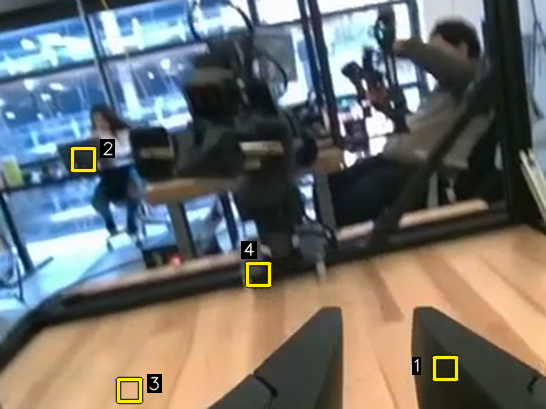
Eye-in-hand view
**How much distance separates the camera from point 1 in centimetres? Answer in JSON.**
{"estimate_cm": 8.0}

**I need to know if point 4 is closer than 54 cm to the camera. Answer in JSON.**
{"estimate": false}

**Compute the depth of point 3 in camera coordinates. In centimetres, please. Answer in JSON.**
{"estimate_cm": 54.9}

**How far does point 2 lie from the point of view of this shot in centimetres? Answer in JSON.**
{"estimate_cm": 417.5}

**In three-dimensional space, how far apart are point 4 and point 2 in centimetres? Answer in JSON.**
{"estimate_cm": 370.6}

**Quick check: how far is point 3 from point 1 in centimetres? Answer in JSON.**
{"estimate_cm": 52.7}

